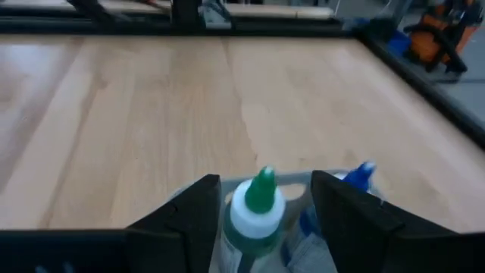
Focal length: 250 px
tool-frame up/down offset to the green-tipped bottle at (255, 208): Down 18 millimeters.
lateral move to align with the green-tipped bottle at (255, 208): Left 5 millimeters.
